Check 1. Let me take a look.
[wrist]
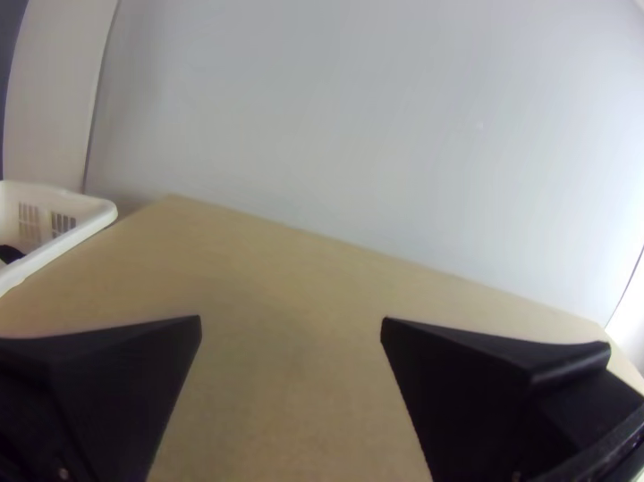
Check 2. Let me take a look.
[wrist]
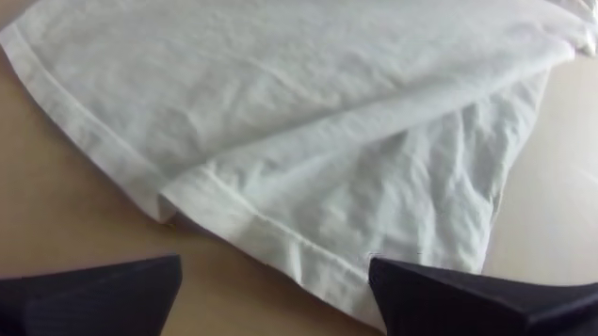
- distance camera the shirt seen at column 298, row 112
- Roughly 188 millimetres.
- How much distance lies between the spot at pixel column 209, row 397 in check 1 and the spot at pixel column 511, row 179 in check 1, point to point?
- I get 735 millimetres.
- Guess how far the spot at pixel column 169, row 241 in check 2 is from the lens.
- The depth is 156 millimetres.
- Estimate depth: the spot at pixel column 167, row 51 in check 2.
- Close to 195 millimetres.
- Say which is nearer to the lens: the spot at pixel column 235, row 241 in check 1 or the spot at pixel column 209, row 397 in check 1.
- The spot at pixel column 209, row 397 in check 1 is the nearer one.
